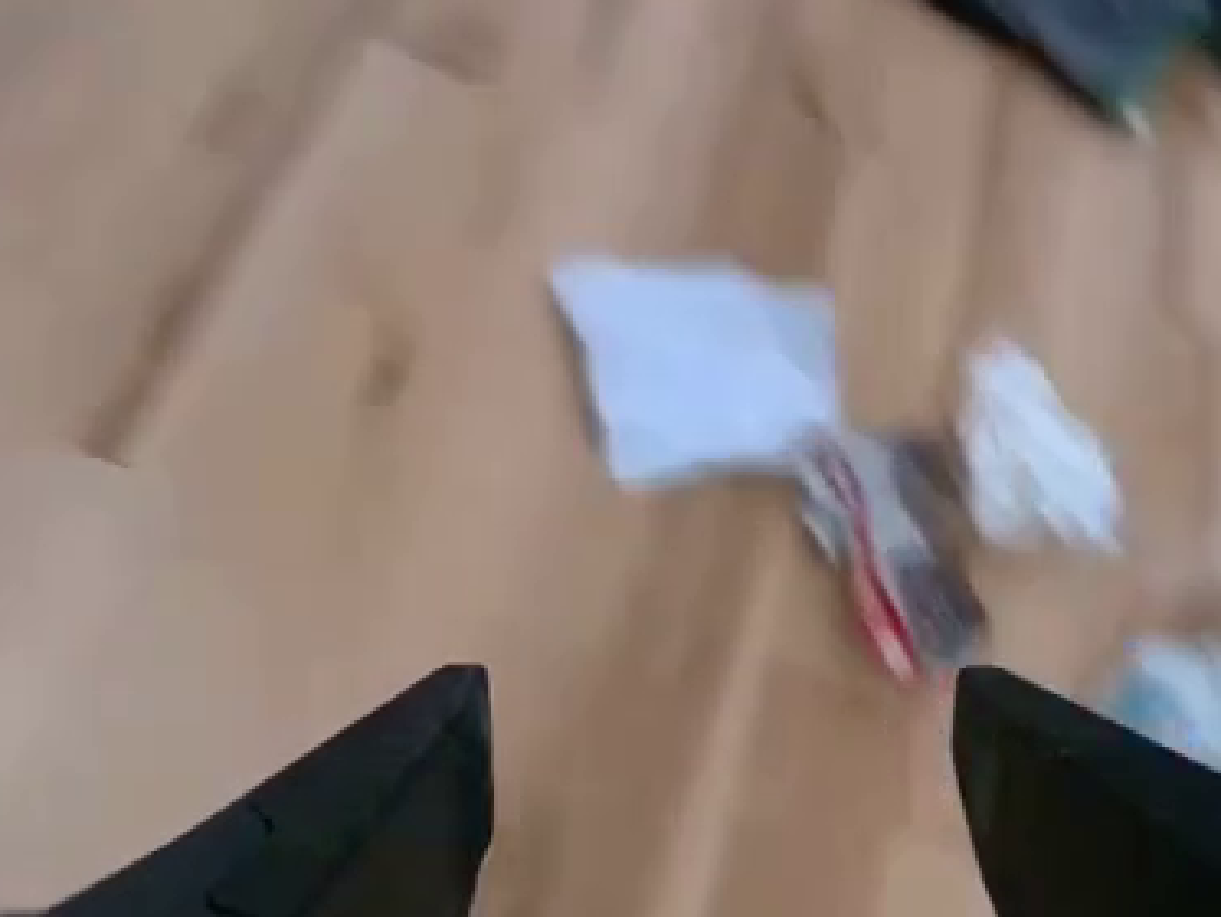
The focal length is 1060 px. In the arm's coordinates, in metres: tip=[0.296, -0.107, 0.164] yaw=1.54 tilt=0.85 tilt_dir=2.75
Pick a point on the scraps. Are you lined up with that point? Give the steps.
Scraps: at (692, 361)
Where the gripper would land, going straight down: (410, 888)
Error right in the picture ≈ 0.071 m
Error up in the picture ≈ 0.159 m
Picture right, in the arm's axes = (cos(yaw), sin(yaw)) = (cos(1.54), sin(1.54)) = (0.031, 1.000)
Picture up, in the arm's axes = (-sin(yaw), cos(yaw)) = (-1.000, 0.031)
Move = error right * picture right + error up * picture up = 0.071 * (0.031, 1.000) + 0.159 * (-1.000, 0.031) = (-0.157, 0.076) m
Goal = tip + move = (0.296, -0.107) + (-0.157, 0.076) = (0.139, -0.031) m
Length of the move = sqrt((-0.157)^2 + 0.076^2) = 0.174 m
Lined up (within 0.02 m)? 0.174 >= 0.02, so no
